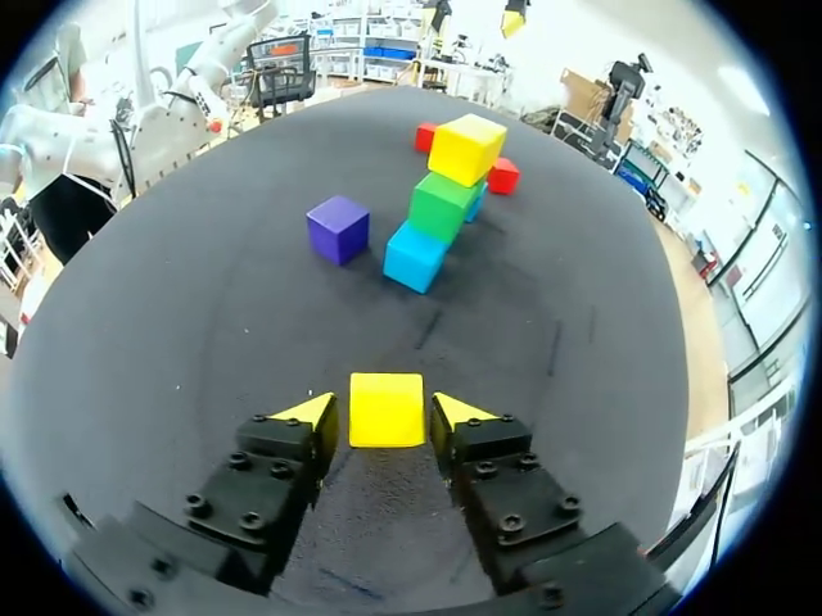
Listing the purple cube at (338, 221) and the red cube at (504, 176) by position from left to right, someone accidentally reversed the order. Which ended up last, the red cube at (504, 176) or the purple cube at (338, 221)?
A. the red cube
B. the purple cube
B.
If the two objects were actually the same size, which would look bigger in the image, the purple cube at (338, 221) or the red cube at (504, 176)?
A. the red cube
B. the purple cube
B.
